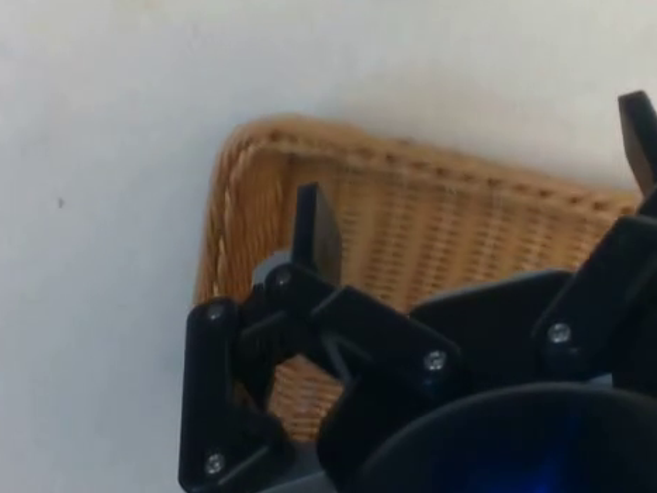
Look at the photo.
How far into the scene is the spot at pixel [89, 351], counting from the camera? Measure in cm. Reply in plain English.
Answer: The z-distance from the camera to the spot at pixel [89, 351] is 52.2 centimetres.
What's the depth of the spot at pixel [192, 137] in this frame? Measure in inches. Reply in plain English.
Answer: The camera is separated from the spot at pixel [192, 137] by 17.7 inches.
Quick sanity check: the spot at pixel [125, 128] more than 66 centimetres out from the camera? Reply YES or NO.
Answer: NO
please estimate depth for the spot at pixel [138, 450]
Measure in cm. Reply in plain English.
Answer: The spot at pixel [138, 450] is at a depth of 55.7 centimetres.
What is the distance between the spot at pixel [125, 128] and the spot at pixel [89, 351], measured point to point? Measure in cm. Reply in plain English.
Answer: In the real scene, the spot at pixel [125, 128] and the spot at pixel [89, 351] are separated by 14.8 centimetres, point to point.
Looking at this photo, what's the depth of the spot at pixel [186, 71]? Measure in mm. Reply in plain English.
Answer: From the viewpoint of this photo, the spot at pixel [186, 71] is 433 millimetres away.
